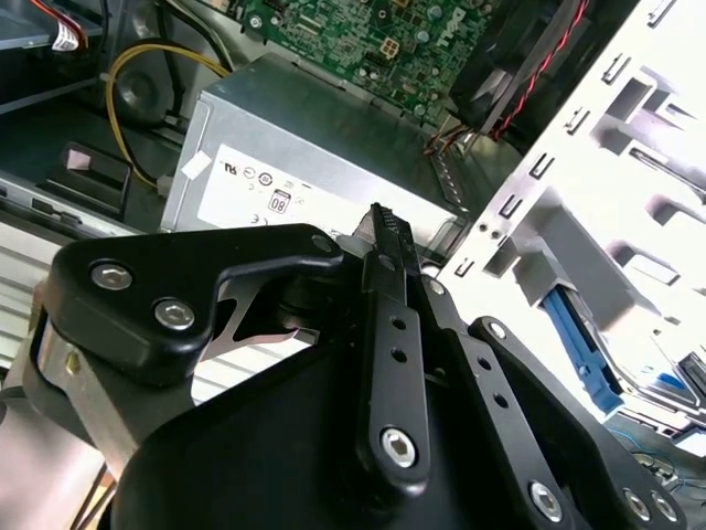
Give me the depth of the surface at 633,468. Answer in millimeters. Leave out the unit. 81
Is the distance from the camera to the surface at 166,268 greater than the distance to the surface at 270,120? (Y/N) N
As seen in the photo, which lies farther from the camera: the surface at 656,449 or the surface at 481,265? surface at 656,449
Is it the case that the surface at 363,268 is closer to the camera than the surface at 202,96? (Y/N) Y
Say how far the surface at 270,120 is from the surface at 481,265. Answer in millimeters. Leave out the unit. 122
